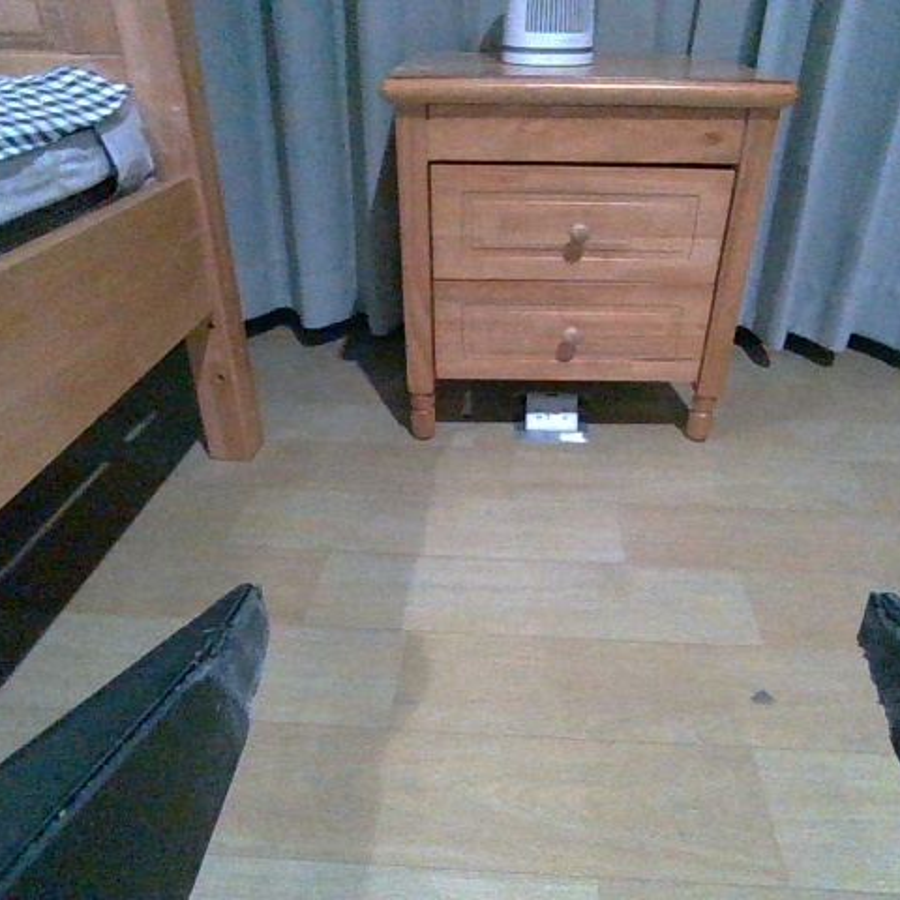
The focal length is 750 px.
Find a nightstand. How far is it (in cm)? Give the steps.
Position in the image: (580, 201)
Endpoints: (402, 246), (751, 248)
Apparent size = sqrt((751 - 402)^2 + (248 - 246)^2) = 349 px
Real size ≈ 43.7 cm
Depth = focal length * real size / apparent size = 750 * 43.7 / 349 = 93.9 cm
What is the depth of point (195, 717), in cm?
8.1
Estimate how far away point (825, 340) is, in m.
1.324
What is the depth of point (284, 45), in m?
1.057
